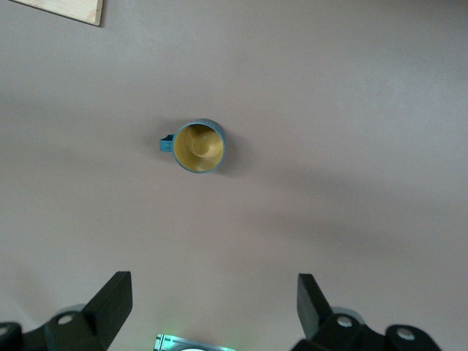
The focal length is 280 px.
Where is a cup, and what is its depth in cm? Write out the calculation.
Location: (197, 146)
Endpoints: (183, 125), (211, 171)
Size in the image = √((211 - 183)² + (171 - 125)²) = 54 px
Physical size ≈ 9.3 cm
Depth = focal length × physical size / size in the image = 280 × 9.3 / 54 = 48.2 cm
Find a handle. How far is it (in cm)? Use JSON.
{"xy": [164, 142], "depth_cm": 44.9}
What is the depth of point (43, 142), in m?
0.531
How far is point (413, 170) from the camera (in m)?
0.542
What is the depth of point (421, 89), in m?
0.500
